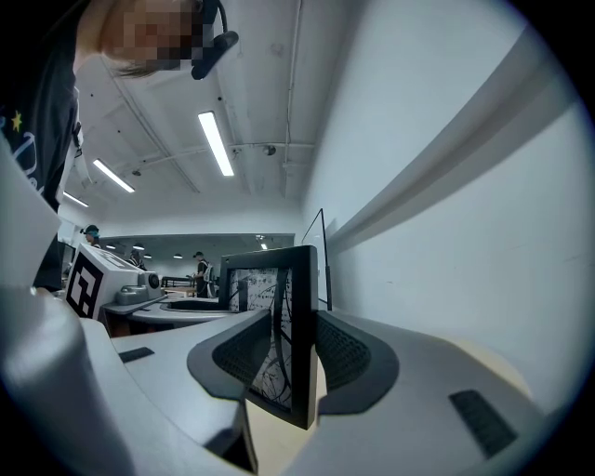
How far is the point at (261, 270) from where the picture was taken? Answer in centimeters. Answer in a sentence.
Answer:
Measured from the camera, the point at (261, 270) is 11.3 cm away.
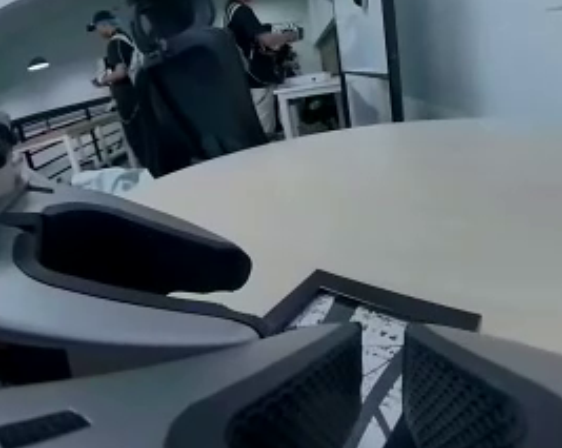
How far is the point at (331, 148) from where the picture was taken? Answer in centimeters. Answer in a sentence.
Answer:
Measured from the camera, the point at (331, 148) is 61.6 cm away.
